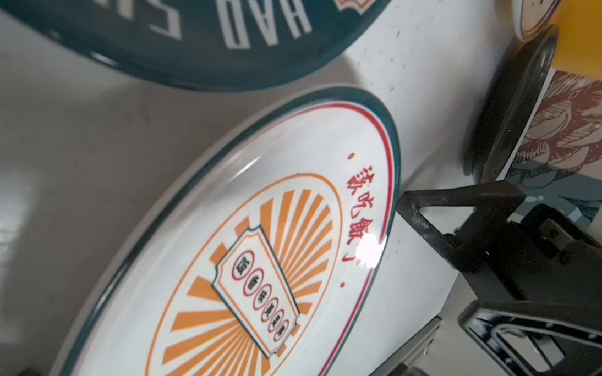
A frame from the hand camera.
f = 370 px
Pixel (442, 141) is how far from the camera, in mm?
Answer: around 304 millimetres
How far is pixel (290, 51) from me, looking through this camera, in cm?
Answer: around 9.1 centimetres
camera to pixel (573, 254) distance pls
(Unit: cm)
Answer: around 25.1 centimetres
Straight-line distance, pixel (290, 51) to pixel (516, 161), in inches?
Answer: around 28.8 inches
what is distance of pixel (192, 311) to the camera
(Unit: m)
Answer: around 0.118 metres
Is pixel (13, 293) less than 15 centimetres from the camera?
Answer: yes
